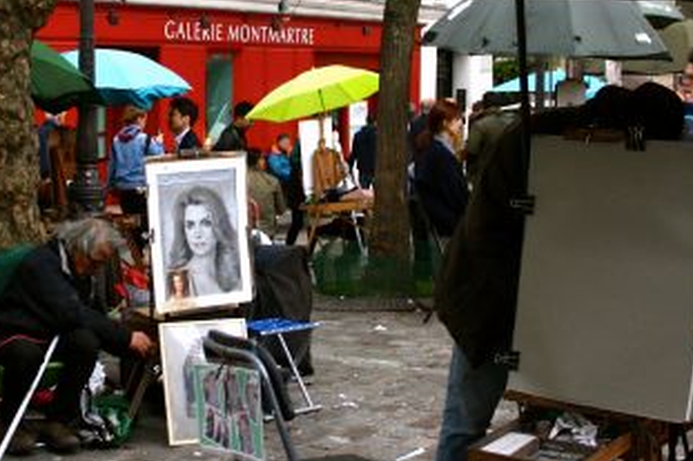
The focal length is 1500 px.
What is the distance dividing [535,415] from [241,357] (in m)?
1.16

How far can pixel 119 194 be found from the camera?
43.9 feet

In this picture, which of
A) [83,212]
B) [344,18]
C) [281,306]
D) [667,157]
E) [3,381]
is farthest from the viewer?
[344,18]

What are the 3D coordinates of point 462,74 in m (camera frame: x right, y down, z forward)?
(2.96, -4.01, 38.58)

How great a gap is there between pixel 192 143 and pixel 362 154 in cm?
795

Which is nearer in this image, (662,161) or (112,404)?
(662,161)

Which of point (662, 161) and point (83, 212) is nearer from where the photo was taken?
point (662, 161)

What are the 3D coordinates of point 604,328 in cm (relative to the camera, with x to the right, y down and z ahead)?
(75, 28, 443)

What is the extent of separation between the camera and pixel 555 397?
178 inches

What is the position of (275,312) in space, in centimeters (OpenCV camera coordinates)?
(-40, 46, 841)

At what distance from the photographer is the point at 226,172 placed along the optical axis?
24.5 feet

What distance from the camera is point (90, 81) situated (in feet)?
37.3

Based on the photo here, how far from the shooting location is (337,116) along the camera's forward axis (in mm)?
29010

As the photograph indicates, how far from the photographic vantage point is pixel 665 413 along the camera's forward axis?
4.32 m

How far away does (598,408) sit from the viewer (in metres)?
4.43

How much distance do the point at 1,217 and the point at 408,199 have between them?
4.51 m

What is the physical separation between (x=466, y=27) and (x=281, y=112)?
497 centimetres

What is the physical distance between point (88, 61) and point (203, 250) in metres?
4.43

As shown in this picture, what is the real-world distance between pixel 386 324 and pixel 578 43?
2.58m

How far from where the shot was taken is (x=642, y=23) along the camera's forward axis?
36.6ft

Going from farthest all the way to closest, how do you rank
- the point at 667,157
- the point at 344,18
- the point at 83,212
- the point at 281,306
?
the point at 344,18
the point at 83,212
the point at 281,306
the point at 667,157

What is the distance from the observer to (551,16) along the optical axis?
10251 millimetres

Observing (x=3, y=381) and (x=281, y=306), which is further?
(x=281, y=306)
